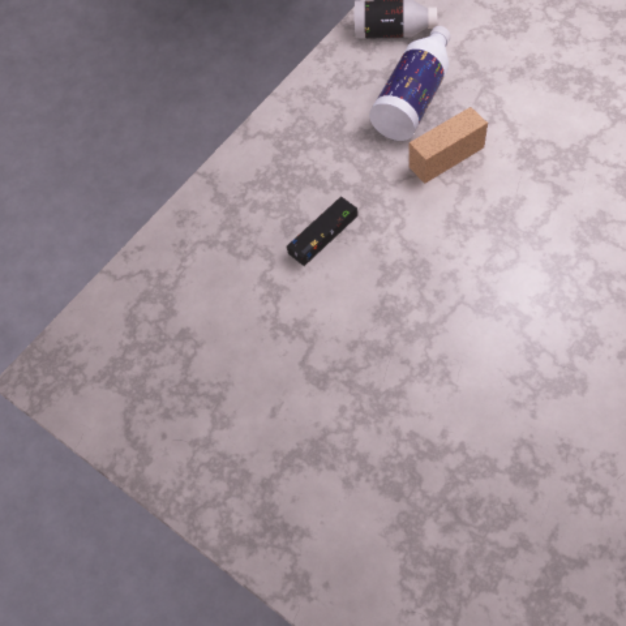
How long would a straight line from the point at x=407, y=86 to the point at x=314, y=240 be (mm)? 251 mm
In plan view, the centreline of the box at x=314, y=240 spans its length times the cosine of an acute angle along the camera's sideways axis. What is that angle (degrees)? 46°
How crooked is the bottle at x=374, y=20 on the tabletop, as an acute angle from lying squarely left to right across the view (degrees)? 4°
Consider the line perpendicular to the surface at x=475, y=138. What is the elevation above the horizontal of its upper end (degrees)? 1°
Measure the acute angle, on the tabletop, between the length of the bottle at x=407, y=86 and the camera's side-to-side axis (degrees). 63°
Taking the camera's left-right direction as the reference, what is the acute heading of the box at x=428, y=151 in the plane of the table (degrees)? 33°
